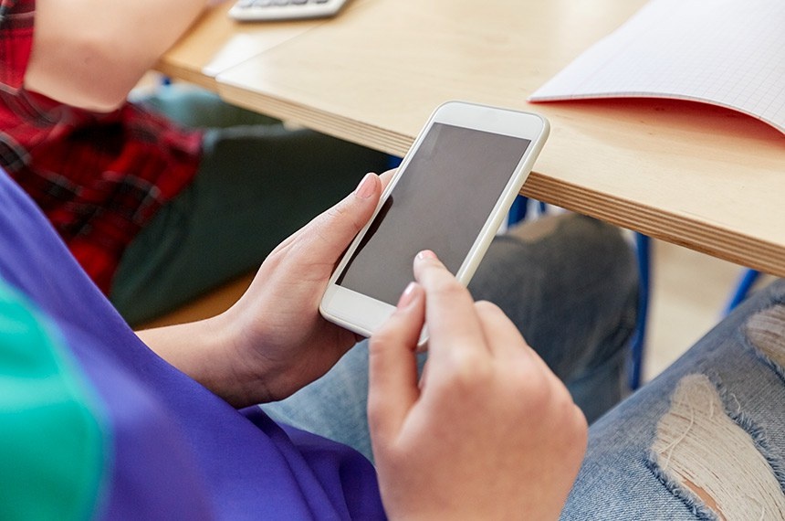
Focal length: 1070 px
I want to know how far the white smartphone located at (436, 207) is from the spot at pixel (741, 188). Roughly is fine.
15 centimeters
Estimate the real-world distance between the spot at pixel (561, 419) and the spot at pixel (152, 218). Roughly is fine.
Close to 41 centimeters.
Which would the camera see as farther away: the spot at pixel (561, 419) or the spot at pixel (152, 218)?
The spot at pixel (152, 218) is deeper.
I'm trying to tell which is farther from the camera, the spot at pixel (18, 412) or the white smartphone.
Farther: the white smartphone
depth from camera for the spot at pixel (741, 188)
Roughly is fine.
Approximately 50 centimeters.
